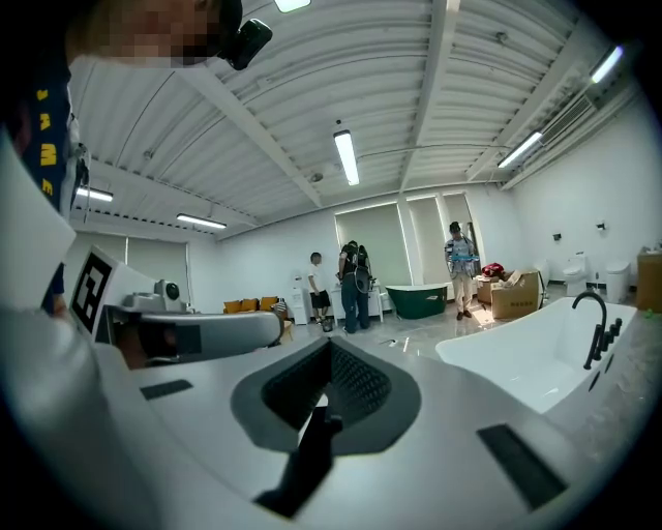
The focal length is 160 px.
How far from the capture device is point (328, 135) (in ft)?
5.79

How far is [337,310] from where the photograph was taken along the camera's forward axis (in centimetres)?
325.5

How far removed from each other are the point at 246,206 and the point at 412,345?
163.48 inches

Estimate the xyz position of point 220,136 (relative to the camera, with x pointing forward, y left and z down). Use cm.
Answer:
(132.8, 132.8, -148.3)

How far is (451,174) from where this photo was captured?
2913mm

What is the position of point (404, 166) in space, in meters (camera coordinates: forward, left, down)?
(2.534, -1.398, -1.778)

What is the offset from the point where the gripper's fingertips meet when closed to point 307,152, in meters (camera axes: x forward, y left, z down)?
(1.941, 0.349, -1.656)

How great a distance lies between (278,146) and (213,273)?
4.37 meters

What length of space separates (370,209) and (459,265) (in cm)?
232.4

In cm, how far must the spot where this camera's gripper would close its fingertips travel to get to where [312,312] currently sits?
382.0

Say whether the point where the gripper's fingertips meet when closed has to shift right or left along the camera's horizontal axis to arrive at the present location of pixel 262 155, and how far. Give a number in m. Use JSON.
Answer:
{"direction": "left", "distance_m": 0.989}

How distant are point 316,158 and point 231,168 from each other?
133.2 cm

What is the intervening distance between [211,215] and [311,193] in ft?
7.56

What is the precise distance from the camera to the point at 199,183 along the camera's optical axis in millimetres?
1984

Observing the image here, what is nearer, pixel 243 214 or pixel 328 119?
pixel 328 119

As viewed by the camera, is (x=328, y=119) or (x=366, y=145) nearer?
(x=328, y=119)

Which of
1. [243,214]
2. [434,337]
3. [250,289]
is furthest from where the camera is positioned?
[250,289]

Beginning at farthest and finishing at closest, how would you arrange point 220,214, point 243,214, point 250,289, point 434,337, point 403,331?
point 250,289, point 243,214, point 220,214, point 403,331, point 434,337

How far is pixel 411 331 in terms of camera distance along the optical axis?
2.28 m

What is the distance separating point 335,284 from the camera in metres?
3.60

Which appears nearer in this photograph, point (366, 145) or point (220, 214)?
point (366, 145)

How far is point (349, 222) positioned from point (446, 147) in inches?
100.05

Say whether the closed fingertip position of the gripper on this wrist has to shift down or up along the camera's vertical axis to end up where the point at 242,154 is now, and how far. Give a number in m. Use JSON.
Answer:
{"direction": "up", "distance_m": 1.516}

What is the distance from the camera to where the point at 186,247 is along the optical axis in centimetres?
343.6

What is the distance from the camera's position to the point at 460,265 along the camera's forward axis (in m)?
2.17

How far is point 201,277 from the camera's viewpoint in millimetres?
3786

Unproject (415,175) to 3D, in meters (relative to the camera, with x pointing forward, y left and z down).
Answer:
(2.986, -1.878, -1.885)
